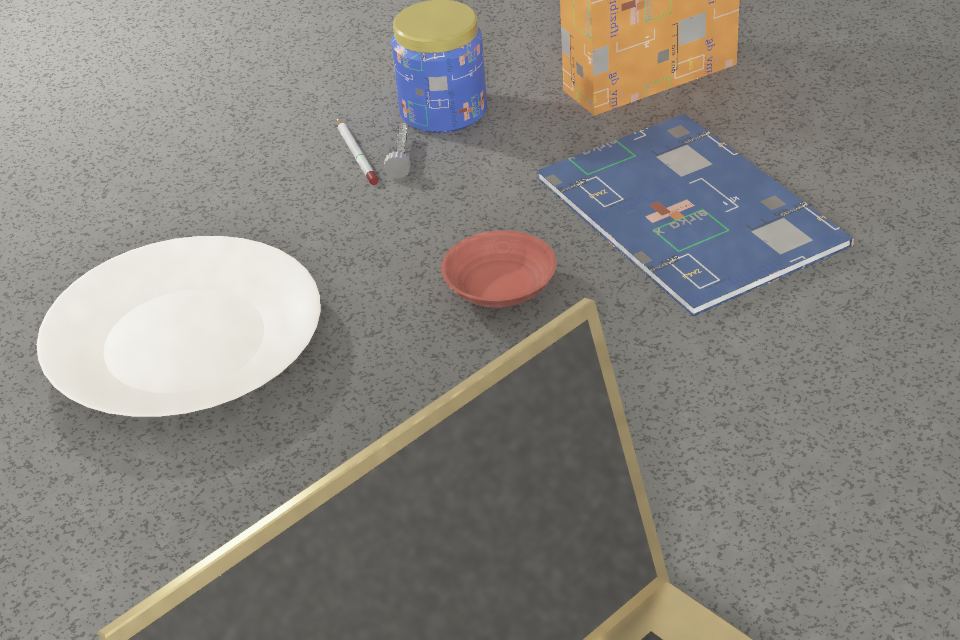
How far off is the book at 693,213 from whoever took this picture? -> 1.32 metres
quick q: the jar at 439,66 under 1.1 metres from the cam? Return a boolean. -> false
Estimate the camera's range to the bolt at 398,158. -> 1.40 metres
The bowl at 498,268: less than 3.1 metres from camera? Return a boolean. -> true
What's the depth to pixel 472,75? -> 1.44 metres
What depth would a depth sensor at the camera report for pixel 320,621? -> 0.83 metres
